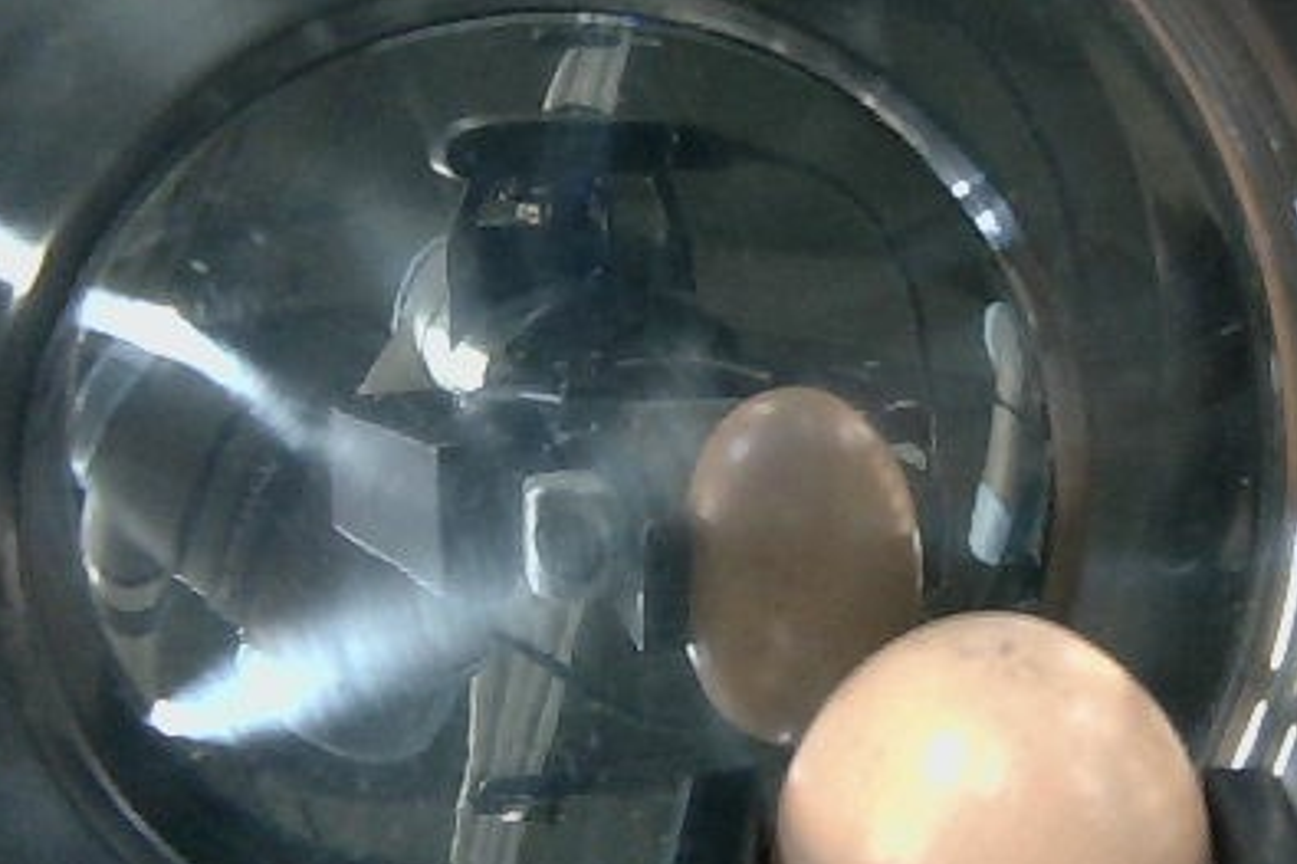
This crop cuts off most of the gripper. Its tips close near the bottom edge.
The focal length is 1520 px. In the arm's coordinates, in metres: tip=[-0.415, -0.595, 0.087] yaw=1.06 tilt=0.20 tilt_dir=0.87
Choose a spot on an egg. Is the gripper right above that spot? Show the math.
Egg: pixel (993, 836)
Where the gripper would land: (980, 859)
Offset right in the picture ≈ -0.006 m
Offset up in the picture ≈ 0.016 m
Picture right, in the arm's axes = (cos(yaw), sin(yaw)) = (cos(1.06), sin(1.06)) = (0.489, 0.872)
Picture up, in the arm's axes = (-sin(yaw), cos(yaw)) = (-0.872, 0.489)
Move = offset right × picture right + offset up × picture up = -0.006 × (0.489, 0.872) + 0.016 × (-0.872, 0.489) = (-0.017, 0.003) m
Target = tip + move = (-0.415, -0.595) + (-0.017, 0.003) = (-0.432, -0.592) m
Length of the move = √((-0.017)² + 0.003²) = 0.017 m
Lined up (within 0.02 m)? 0.017 < 0.02, so yes
